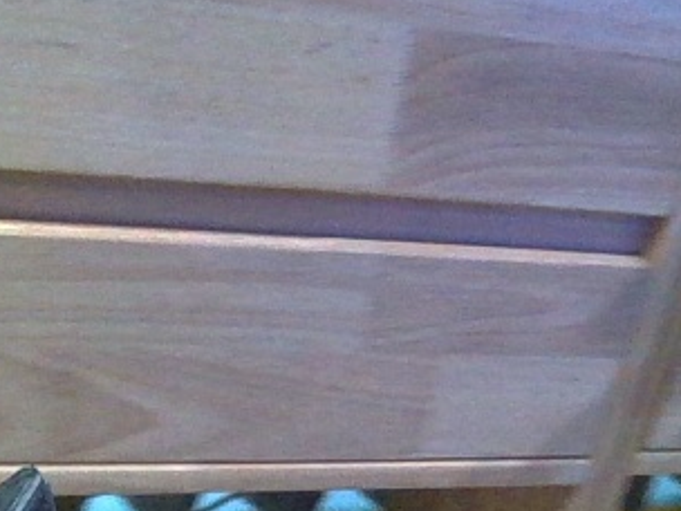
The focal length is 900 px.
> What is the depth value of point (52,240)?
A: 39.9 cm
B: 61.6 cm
A: 39.9 cm
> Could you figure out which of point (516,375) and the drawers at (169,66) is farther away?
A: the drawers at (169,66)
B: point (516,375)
B: point (516,375)
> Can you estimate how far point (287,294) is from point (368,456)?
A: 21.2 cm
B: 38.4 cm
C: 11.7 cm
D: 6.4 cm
C: 11.7 cm
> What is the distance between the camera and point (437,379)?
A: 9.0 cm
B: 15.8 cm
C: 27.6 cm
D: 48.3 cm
D: 48.3 cm
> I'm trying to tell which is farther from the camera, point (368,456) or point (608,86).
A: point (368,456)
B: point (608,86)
A: point (368,456)
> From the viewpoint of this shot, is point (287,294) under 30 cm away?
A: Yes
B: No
B: No
